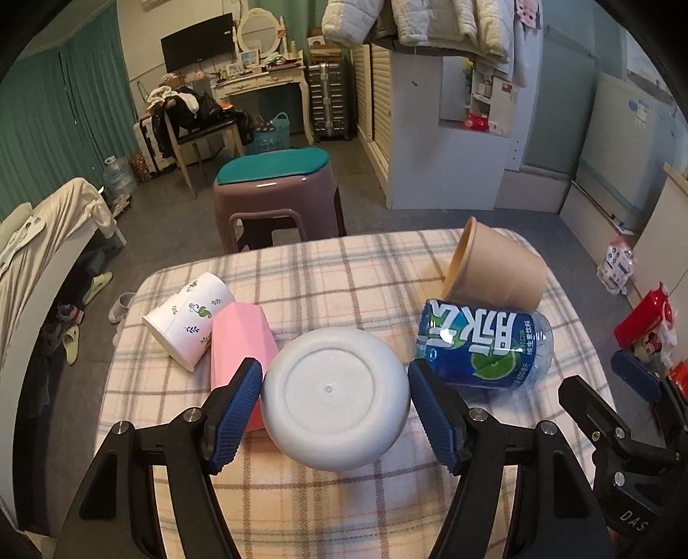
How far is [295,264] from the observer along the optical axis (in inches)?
12.29

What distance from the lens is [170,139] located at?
1.204m

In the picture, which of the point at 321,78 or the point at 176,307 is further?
the point at 321,78

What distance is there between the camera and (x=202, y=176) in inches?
71.50

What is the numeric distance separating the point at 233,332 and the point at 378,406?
0.460ft

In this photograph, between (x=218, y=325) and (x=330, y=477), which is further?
(x=218, y=325)

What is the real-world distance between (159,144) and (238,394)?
190.0cm

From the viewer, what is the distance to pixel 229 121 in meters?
1.247

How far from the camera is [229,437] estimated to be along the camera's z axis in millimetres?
71

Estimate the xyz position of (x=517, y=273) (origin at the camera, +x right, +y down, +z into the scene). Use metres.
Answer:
(0.162, -0.019, 0.191)

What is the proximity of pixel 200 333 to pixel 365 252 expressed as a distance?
207 mm

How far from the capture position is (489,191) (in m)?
1.140

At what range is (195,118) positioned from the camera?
3.876ft

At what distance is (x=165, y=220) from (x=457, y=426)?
1866 millimetres

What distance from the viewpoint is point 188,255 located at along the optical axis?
1.174 meters

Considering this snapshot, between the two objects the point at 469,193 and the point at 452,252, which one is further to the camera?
the point at 469,193

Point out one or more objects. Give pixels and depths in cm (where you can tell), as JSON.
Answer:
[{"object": "white plastic cup", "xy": [334, 394], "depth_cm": 10.0}, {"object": "white leaf-patterned cup", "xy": [189, 318], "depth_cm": 20.7}, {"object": "table", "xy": [344, 258], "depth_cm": 31.2}, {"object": "bed", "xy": [38, 241]}, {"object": "pink cup", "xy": [239, 344], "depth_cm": 18.7}, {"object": "white cabinet", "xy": [447, 151], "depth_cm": 97.8}]

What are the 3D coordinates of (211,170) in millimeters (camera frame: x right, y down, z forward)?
(-1025, -1037, 1866)
